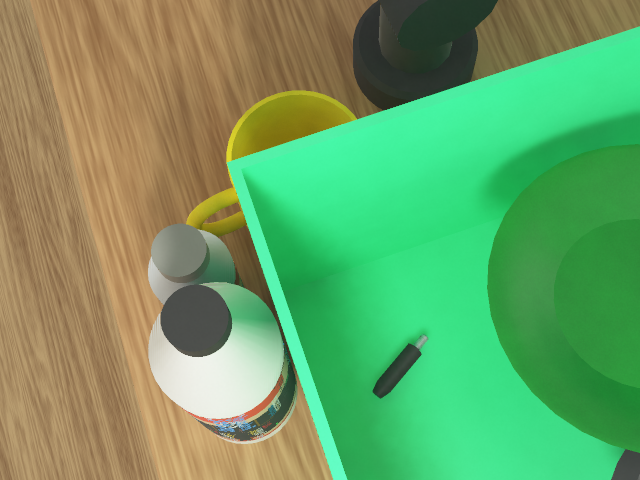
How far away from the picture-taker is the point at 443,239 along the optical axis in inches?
25.09

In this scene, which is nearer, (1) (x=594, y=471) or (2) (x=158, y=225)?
(1) (x=594, y=471)

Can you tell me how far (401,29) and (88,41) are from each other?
0.861ft

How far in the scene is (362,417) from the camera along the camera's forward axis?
0.603 m

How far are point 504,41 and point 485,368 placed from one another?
238 mm

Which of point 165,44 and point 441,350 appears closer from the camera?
point 441,350

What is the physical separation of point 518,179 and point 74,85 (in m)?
0.324

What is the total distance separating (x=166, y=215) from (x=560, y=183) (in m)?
0.280

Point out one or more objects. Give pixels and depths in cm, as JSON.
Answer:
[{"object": "plug", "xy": [399, 367], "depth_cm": 60.1}]

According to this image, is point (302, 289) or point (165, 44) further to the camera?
point (165, 44)

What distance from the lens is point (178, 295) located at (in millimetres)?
421

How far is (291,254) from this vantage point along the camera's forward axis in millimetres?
562

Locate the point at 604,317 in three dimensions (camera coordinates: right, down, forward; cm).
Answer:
(14.2, 3.9, 47.6)

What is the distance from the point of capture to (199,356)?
42.5 cm

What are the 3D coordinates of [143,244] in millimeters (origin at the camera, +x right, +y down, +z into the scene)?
(-119, 3, 647)

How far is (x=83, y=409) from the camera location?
1.266 metres

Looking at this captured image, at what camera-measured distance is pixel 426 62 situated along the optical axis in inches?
24.66

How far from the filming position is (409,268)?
2.073 feet
